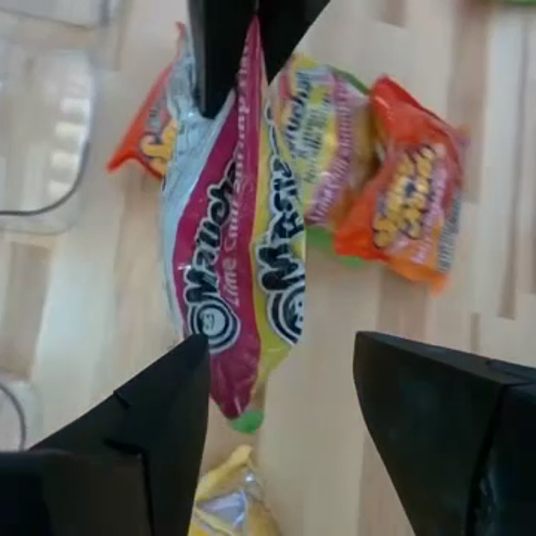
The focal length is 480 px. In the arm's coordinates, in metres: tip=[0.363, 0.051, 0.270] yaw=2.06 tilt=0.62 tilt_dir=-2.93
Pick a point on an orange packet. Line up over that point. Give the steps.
Orange packet: at (399, 225)
Spot straight below the gripper: (243, 366)
Gap right in the image ≈ 0.153 m
Gap up in the image ≈ 0.112 m
Image right, in the arm's axes = (cos(yaw), sin(yaw)) = (cos(2.06), sin(2.06)) = (-0.470, 0.883)
Image up, in the arm's axes = (-sin(yaw), cos(yaw)) = (-0.883, -0.470)
Move = gap right × image right + gap up × image up = 0.153 × (-0.470, 0.883) + 0.112 × (-0.883, -0.470) = (-0.171, 0.082) m
Goal = tip + move = (0.363, 0.051) + (-0.171, 0.082) = (0.192, 0.133) m
Distance to move = √((-0.171)² + 0.082²) = 0.190 m
Lined up already (within 0.02 m)? 0.190 ≥ 0.02, so no
